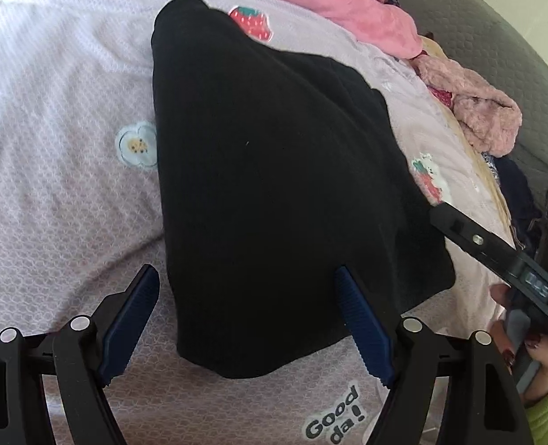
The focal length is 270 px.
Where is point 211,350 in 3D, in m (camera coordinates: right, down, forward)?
(-0.025, 0.055, 0.105)

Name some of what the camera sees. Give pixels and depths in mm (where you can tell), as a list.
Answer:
- grey headboard (512,49)
- lilac bedspread (22,165): 104 mm
- black garment (271,183): 125 mm

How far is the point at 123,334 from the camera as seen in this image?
0.075m

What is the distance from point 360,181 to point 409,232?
5.6 centimetres

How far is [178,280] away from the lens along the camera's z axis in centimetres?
11.0

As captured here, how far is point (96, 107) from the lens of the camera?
0.471 feet

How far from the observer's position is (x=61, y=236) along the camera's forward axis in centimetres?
10.7

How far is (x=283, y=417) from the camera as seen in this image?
12.1 cm

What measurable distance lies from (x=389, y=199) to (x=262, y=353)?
13.2cm

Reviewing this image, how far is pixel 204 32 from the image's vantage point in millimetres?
143

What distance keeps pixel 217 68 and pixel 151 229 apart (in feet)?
0.319

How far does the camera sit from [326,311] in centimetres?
12.4

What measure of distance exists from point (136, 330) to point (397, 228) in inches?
6.45

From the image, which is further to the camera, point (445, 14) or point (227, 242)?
point (445, 14)

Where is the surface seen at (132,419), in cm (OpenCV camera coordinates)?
(-5.8, 8.9, 8.5)

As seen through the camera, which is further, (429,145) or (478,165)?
(478,165)

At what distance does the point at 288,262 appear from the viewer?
0.121 m
